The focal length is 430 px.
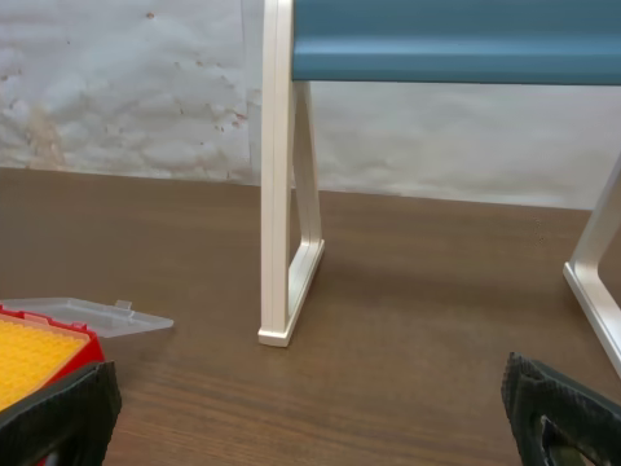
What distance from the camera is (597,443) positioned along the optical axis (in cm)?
7.0

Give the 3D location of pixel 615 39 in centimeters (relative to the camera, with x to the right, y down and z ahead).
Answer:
(18.9, -12.0, 26.1)

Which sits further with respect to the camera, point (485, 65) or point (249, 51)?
point (249, 51)

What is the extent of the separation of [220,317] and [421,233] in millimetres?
274

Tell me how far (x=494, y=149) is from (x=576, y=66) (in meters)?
0.323

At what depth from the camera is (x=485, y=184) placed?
23.60 inches

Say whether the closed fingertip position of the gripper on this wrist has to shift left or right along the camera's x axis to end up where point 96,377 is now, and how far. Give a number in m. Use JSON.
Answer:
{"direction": "left", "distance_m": 0.047}

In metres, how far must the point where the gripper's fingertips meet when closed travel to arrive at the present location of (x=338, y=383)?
0.245

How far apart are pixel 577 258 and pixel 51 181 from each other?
2.552 ft

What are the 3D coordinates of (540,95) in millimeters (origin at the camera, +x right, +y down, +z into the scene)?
(294, -176, 539)

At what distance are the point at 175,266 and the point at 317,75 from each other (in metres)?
0.278

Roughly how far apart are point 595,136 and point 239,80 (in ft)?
1.597

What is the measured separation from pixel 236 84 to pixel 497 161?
387 millimetres

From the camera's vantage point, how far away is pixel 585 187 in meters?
0.570

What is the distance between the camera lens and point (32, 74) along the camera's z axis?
693 mm

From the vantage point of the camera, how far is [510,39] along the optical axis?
275mm

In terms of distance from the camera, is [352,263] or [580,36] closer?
[580,36]

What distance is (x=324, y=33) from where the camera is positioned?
301 millimetres

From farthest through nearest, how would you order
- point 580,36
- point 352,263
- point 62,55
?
point 62,55 > point 352,263 > point 580,36

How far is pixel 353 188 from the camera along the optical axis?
64.8cm

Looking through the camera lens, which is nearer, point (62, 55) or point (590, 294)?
point (590, 294)

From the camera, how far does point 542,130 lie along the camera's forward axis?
55.5cm

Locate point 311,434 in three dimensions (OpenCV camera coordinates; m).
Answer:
(0.000, 0.138, 0.290)

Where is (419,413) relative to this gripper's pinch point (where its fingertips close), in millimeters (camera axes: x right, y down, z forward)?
(78, 98, 203)

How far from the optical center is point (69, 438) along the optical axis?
0.274 feet

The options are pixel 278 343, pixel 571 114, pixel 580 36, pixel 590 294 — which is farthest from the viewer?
pixel 571 114

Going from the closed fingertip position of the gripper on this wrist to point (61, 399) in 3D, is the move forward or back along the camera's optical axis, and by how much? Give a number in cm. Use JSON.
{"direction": "back", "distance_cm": 2.0}
